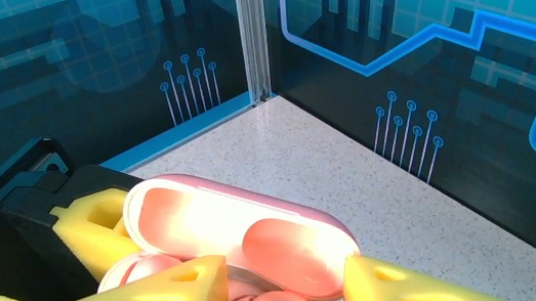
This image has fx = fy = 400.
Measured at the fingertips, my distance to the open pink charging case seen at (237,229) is 0.6 in.
